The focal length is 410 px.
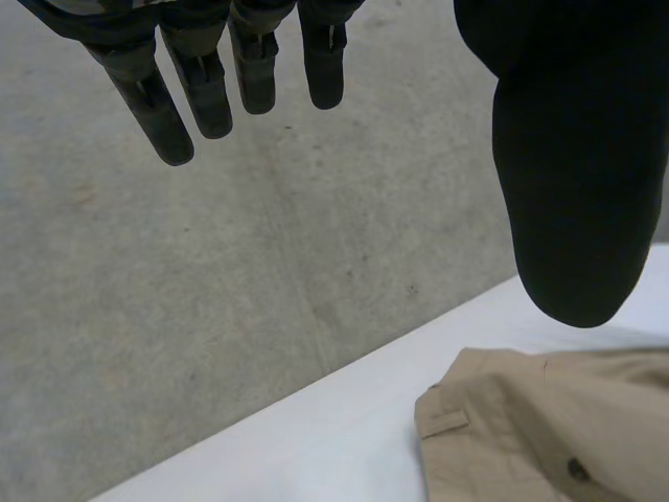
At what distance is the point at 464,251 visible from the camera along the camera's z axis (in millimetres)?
839

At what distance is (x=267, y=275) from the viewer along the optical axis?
679 millimetres

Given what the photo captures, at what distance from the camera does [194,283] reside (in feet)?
2.083

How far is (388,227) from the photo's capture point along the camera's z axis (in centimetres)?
76.8

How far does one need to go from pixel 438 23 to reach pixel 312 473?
2.667 ft

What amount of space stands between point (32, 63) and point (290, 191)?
1.282 feet

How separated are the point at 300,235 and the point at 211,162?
185 millimetres

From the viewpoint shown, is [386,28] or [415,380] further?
[386,28]

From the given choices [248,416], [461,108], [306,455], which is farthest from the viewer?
[461,108]

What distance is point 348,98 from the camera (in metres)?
0.729

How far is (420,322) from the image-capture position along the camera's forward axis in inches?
31.42

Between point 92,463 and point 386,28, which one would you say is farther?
point 386,28

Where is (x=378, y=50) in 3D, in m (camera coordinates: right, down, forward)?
(0.080, -0.375, 0.751)

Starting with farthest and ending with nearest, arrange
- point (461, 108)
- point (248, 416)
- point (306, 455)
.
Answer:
1. point (461, 108)
2. point (248, 416)
3. point (306, 455)

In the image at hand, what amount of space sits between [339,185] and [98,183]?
1.228 feet

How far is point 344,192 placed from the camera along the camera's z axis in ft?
2.399

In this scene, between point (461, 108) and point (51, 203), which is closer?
point (51, 203)

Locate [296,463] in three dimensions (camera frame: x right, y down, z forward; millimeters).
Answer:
(-49, 261, 509)

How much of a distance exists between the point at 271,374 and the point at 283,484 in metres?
0.222

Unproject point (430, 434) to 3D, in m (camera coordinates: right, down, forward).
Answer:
(0.099, 0.188, 0.427)

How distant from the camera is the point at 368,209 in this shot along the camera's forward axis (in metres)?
0.751

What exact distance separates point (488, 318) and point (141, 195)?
62.2cm

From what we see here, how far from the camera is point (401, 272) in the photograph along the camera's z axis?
78.1 centimetres
